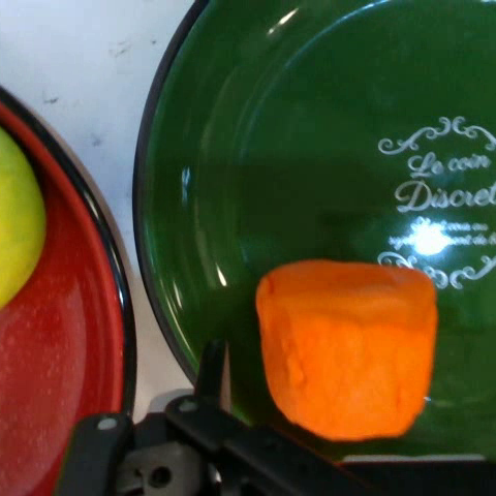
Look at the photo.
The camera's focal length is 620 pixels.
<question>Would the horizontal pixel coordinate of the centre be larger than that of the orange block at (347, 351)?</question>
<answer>no</answer>
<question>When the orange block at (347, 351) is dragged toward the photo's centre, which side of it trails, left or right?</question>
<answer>right</answer>
